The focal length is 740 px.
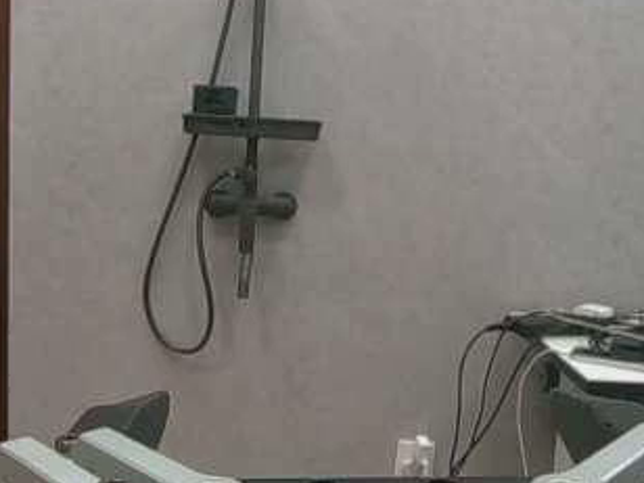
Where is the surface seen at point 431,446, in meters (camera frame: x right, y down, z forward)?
(0.231, 0.435, 1.590)

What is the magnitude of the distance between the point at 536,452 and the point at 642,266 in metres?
0.454

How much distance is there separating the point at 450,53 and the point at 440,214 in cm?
33.3

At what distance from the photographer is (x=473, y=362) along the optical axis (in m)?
1.578

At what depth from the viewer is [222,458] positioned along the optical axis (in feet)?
5.160

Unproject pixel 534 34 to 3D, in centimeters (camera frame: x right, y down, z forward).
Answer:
(43.6, -42.8, 150.8)

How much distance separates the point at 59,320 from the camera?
1517 millimetres

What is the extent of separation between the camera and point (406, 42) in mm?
1496

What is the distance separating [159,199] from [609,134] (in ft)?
3.105

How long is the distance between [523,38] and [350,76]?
36.7 cm

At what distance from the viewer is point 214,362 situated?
155.2 centimetres

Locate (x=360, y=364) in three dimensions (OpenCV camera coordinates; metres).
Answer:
(0.079, 0.260, 1.572)

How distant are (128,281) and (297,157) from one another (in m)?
0.435

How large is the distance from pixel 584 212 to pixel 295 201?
0.608 m

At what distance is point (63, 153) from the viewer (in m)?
1.476

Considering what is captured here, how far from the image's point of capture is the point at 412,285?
155.8 cm

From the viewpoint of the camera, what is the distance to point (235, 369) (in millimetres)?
1556

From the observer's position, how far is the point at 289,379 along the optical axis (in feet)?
5.138
